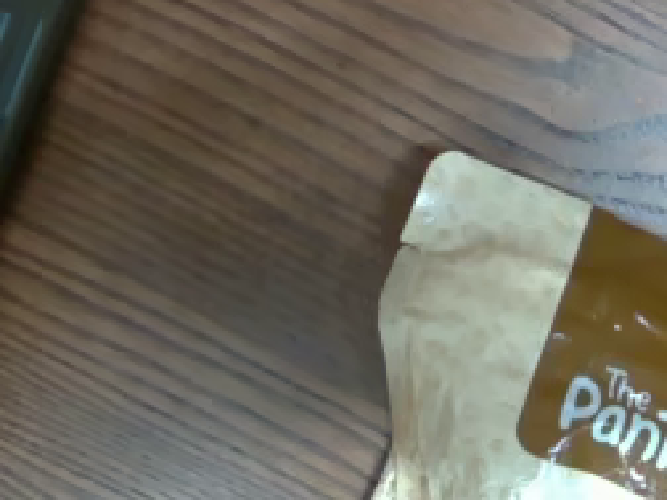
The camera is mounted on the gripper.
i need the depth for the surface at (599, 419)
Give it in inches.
It's 8.1 inches away.
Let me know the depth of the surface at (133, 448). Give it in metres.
0.272 metres, roughly.
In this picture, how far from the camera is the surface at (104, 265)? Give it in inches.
It's roughly 10.4 inches from the lens.
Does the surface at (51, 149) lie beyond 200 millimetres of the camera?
yes
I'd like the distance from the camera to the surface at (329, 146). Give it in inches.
The camera is 9.8 inches from the surface at (329, 146).
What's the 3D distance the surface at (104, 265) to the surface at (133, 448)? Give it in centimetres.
They're about 5.8 centimetres apart.
